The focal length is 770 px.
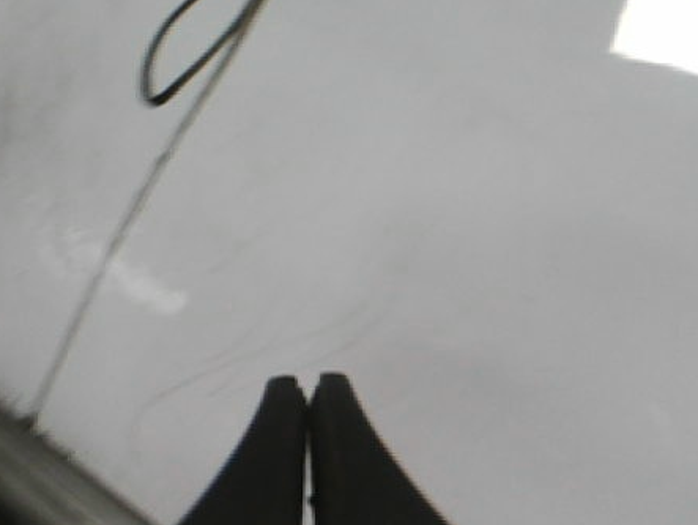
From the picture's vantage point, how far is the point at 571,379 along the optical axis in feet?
0.64

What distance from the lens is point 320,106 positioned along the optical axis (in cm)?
22.6

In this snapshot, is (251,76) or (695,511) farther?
(251,76)

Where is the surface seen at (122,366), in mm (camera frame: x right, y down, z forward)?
(-67, 31, 229)

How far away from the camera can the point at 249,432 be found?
3.70 inches

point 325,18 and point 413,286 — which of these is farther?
point 325,18

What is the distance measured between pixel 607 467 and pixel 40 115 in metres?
0.20

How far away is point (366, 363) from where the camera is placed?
0.687 feet

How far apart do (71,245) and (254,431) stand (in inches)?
6.61

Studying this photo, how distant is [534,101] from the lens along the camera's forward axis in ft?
0.68

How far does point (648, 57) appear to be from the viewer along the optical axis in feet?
0.66

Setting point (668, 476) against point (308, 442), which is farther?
point (668, 476)

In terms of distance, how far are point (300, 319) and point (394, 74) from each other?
0.07 meters

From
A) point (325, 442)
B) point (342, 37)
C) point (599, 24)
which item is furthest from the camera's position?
point (342, 37)

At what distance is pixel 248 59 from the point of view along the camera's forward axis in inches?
9.30

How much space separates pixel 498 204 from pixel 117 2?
147 mm

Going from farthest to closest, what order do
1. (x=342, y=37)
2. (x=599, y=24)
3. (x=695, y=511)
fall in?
(x=342, y=37)
(x=599, y=24)
(x=695, y=511)

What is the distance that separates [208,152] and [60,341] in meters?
0.07

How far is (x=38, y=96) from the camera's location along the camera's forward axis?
257 mm

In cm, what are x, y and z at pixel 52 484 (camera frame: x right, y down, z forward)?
(-8.4, 6.3, 22.1)

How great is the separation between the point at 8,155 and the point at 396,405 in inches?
6.12

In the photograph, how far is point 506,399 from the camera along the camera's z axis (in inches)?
7.80

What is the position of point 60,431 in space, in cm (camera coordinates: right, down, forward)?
(-8.6, 5.0, 22.9)
